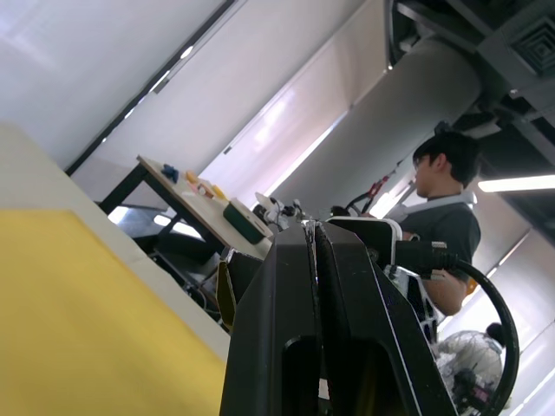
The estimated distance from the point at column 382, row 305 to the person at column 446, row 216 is 109.3 cm.
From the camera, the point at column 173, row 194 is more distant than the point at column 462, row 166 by 27.3 cm.
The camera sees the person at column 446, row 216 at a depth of 102.9 cm.
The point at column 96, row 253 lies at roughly 50.9 cm from the camera.
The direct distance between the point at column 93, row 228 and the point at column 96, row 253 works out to 9.2 cm.
